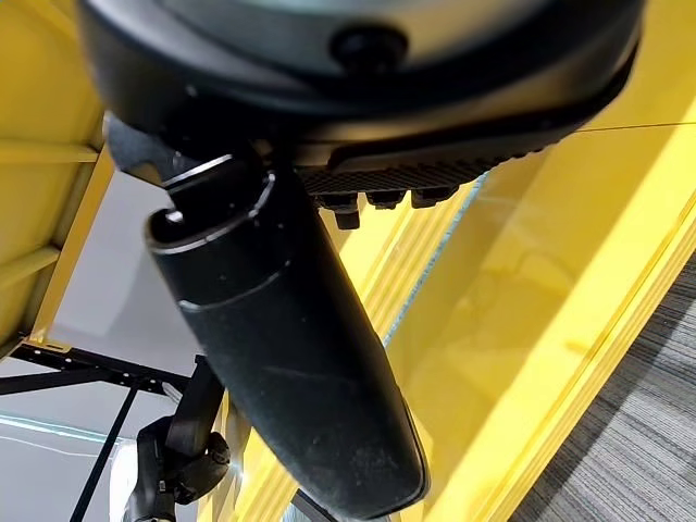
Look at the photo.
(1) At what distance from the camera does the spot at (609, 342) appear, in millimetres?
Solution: 428 mm
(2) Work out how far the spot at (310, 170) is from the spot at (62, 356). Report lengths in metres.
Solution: 0.860 m
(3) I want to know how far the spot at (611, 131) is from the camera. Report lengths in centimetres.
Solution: 49.6 cm
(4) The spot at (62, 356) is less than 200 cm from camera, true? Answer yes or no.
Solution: Yes
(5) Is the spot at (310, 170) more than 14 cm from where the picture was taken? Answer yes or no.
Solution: No
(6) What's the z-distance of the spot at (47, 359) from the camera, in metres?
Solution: 0.656 m
